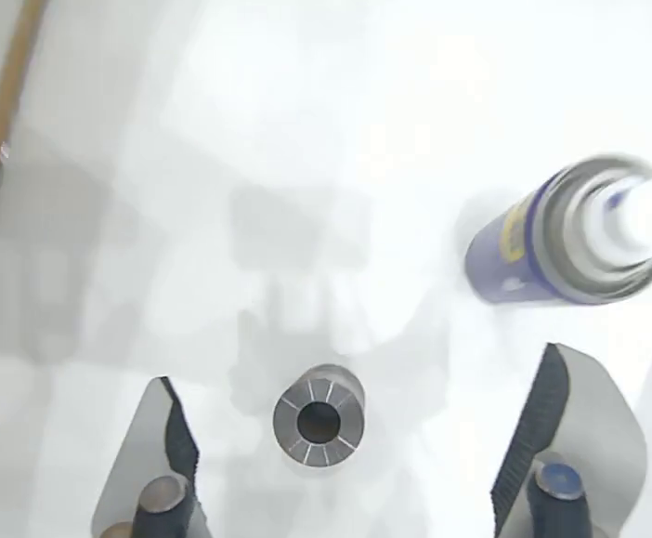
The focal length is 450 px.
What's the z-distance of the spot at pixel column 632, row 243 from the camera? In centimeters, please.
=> I'd say 11.0cm.
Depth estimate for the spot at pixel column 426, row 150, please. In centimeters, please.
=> I'd say 23.1cm.
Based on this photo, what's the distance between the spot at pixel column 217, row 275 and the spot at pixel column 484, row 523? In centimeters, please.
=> ~19.2cm
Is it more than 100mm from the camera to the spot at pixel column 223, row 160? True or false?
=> true
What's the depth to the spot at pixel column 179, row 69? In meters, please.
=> Close to 0.247m.
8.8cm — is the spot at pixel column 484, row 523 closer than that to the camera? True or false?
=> false
